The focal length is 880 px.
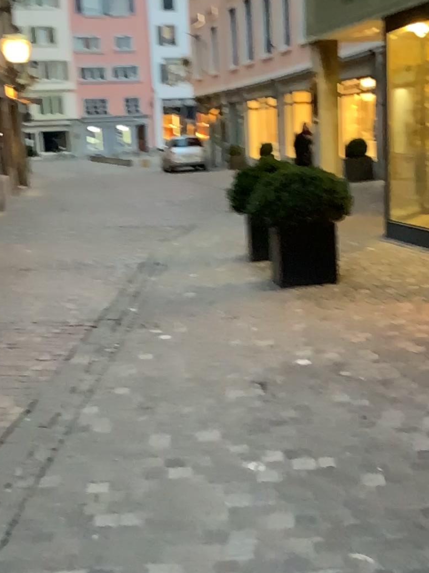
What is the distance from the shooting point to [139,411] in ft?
13.7

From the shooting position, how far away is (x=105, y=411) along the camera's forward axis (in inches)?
166

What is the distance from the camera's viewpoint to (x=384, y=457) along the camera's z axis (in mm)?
3381

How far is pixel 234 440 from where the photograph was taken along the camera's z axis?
3.70 metres

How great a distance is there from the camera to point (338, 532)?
9.10 feet

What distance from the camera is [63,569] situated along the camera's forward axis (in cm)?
266

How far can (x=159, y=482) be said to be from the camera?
330cm

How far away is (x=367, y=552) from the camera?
2.62 meters
